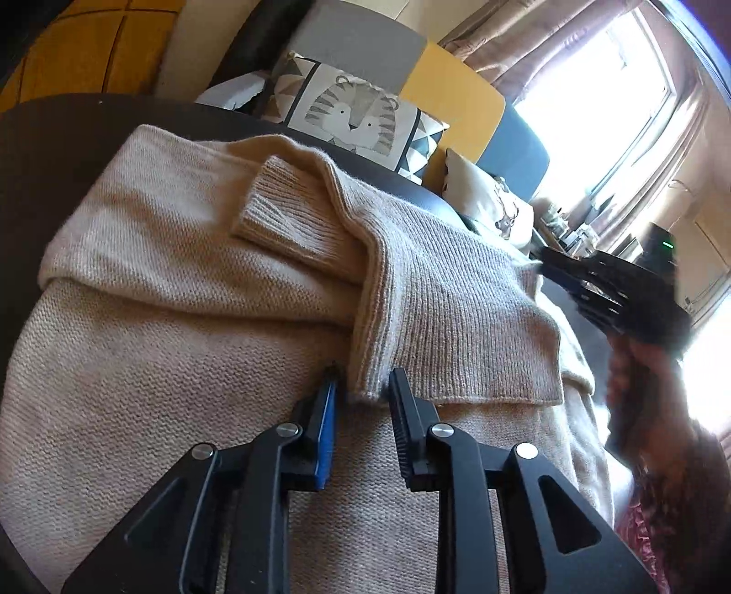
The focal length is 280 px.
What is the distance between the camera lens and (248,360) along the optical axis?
112 mm

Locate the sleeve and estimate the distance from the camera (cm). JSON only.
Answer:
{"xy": [439, 297], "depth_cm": 15.7}

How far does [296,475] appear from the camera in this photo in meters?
0.06

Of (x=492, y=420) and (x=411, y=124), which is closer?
(x=492, y=420)

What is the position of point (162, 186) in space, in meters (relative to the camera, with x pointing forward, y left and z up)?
(0.128, 0.120, 0.073)

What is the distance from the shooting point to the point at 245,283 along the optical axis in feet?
0.41

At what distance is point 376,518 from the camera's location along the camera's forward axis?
0.09m

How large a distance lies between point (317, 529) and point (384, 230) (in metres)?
0.15

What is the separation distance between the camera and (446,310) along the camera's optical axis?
0.16 meters

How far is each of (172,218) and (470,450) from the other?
0.539ft

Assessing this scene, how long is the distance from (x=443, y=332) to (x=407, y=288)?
31mm

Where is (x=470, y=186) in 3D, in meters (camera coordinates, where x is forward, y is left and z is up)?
(0.801, -0.350, 0.385)

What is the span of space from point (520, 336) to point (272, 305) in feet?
0.55

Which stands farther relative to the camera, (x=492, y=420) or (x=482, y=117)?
(x=482, y=117)

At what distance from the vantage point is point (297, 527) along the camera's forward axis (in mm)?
79

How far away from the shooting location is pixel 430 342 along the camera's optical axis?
143mm

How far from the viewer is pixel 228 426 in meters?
0.09

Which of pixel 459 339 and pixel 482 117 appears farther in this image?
pixel 482 117
